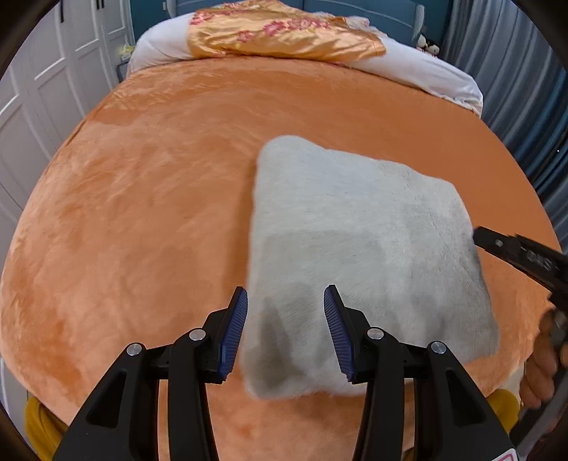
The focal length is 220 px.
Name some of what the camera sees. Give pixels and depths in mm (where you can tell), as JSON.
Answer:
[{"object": "grey fleece garment", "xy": [355, 255], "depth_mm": 168}, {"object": "gold floral cloth", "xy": [284, 35]}, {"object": "orange plush bedspread", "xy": [159, 198], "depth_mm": 250}]

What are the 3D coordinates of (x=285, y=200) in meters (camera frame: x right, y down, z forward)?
(0.000, -0.034, 0.199)

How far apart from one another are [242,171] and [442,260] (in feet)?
0.85

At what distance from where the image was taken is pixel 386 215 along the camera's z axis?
0.626 ft

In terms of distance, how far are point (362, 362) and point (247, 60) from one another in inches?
33.78

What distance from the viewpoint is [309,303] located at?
5.86 inches

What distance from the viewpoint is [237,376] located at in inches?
6.33

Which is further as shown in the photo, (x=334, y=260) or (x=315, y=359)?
(x=334, y=260)

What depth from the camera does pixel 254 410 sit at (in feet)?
0.48

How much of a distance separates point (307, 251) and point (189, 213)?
154 mm

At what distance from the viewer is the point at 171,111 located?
1.212ft

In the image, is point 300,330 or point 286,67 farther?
point 286,67

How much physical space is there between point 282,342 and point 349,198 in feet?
0.46

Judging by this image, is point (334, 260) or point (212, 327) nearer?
point (212, 327)

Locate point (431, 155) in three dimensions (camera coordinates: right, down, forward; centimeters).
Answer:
(30.3, -17.0, 35.7)

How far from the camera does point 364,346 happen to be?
0.07 metres

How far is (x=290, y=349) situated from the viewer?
133mm

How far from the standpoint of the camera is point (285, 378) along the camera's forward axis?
12.4cm
